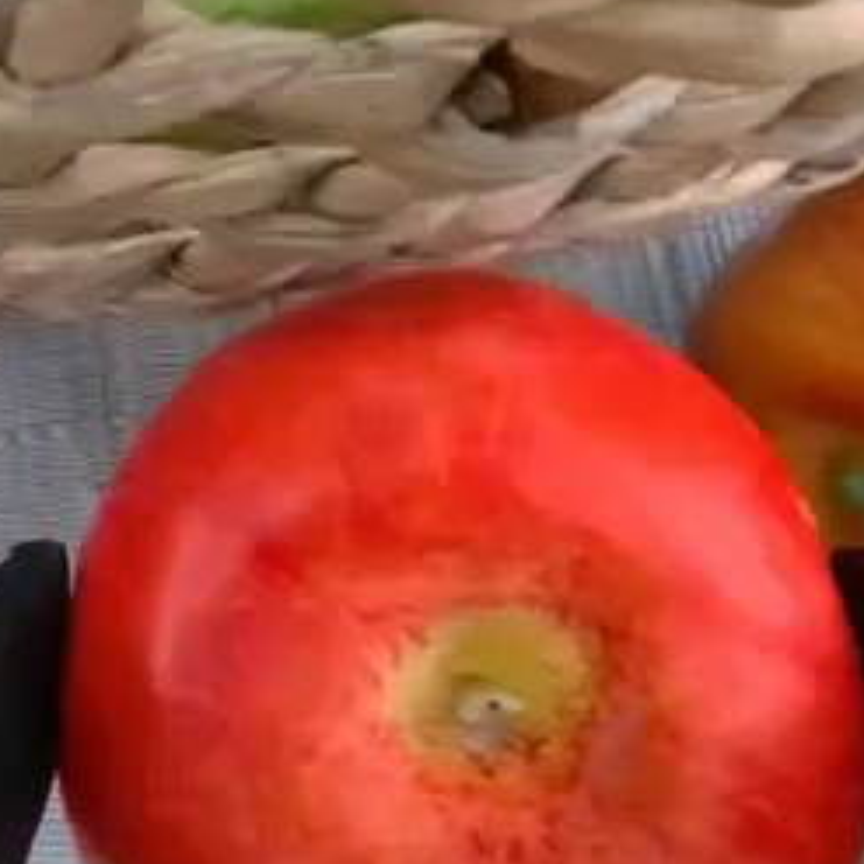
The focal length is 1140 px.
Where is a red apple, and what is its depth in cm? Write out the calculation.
Position in the image: (473, 736)
Edges: (75, 645), (848, 645)
Size in pixels = 848 - 75 = 773 px
Physical size ≈ 6.0 cm
Distance from the camera = focal length * physical size / size in pixels = 1140 * 6.0 / 773 = 8.8 cm
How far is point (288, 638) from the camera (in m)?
0.083
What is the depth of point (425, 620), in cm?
8.4
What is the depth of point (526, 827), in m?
0.082
